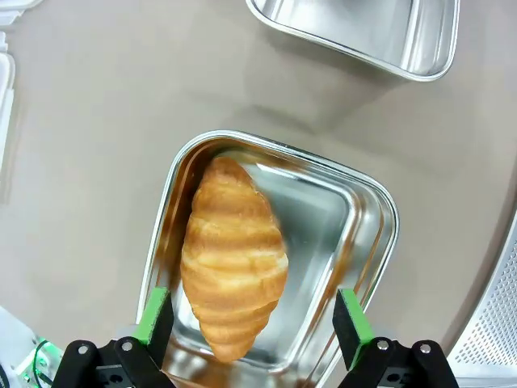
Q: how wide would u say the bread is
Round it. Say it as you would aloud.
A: seven centimetres
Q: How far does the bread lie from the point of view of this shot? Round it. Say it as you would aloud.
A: seventeen centimetres
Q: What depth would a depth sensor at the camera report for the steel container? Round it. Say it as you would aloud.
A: sixteen centimetres
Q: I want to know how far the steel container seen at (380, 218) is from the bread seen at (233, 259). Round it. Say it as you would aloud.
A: nine centimetres
